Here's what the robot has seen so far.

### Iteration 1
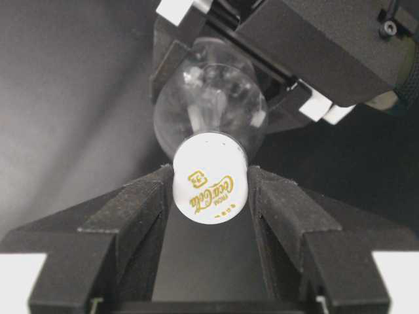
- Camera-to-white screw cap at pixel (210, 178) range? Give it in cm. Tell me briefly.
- About 17.0 cm.
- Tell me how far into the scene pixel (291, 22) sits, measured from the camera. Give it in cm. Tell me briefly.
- Close to 15.8 cm.
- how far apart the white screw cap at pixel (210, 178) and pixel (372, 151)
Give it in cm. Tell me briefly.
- approx 23.7 cm

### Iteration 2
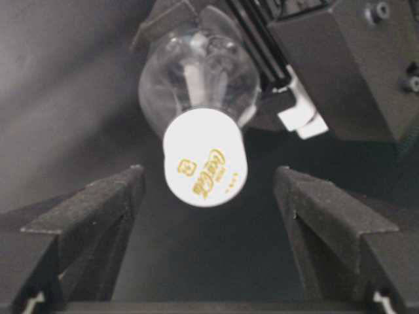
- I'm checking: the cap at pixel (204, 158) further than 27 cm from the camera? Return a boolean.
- False
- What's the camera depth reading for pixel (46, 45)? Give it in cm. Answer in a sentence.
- It's roughly 31.9 cm from the lens.
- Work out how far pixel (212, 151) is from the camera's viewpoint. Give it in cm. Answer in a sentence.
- I'd say 16.0 cm.
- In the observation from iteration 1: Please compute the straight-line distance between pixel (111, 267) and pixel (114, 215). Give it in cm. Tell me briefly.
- approx 1.5 cm
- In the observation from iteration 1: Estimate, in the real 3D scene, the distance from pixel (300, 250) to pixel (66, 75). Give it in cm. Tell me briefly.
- Approximately 29.8 cm.
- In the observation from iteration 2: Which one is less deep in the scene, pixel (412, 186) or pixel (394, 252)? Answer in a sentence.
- Pixel (394, 252) is closer to the camera.
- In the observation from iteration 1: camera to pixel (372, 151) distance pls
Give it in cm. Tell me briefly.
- Maybe 36.2 cm.
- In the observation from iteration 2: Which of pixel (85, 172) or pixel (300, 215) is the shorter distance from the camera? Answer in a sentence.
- Pixel (300, 215) is closer.
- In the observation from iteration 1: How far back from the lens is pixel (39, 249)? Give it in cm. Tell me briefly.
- Roughly 8.2 cm.
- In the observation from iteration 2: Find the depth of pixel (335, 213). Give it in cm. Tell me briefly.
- Depth: 10.4 cm.
